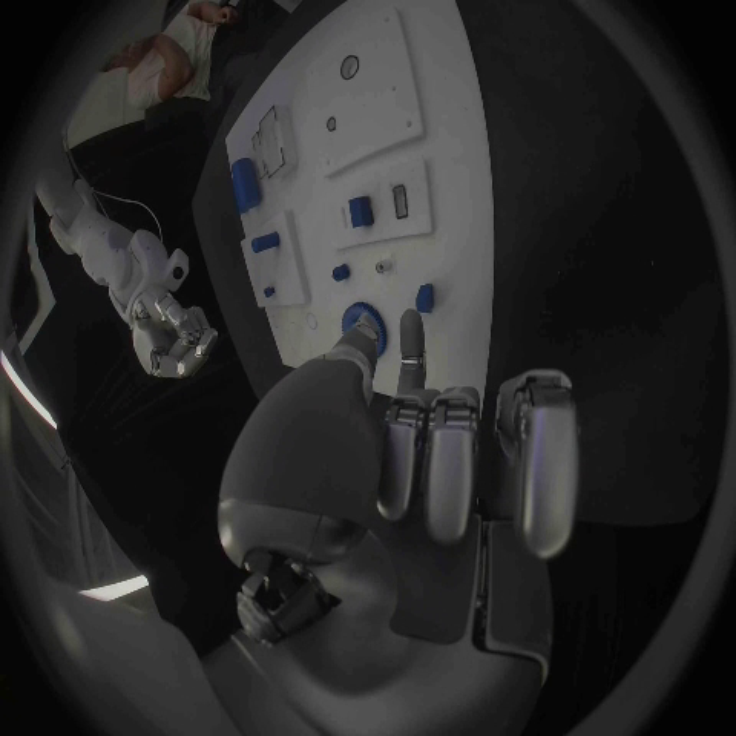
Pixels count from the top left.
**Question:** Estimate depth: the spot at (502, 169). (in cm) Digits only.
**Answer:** 10.9

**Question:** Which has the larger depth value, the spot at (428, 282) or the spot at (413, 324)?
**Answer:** spot at (428, 282)

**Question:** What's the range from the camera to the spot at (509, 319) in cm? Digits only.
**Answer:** 15.5

